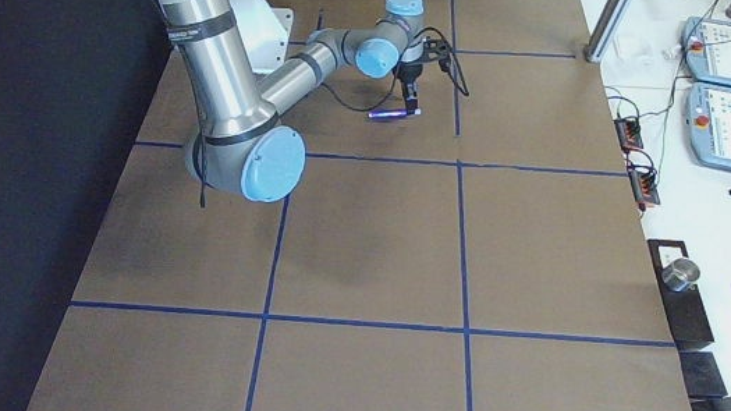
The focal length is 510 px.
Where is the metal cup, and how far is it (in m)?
(681, 273), 1.091 m
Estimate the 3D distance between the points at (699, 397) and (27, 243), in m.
1.384
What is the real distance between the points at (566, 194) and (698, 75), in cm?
70.9
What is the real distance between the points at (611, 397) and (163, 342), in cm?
84.5
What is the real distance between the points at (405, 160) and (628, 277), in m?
0.541
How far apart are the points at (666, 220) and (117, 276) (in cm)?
127.7
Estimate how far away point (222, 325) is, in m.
1.014
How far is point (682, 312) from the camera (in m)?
1.066
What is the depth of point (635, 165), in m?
1.334
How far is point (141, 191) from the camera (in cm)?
118.9
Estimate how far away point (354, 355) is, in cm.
97.9
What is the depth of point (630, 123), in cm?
138.1
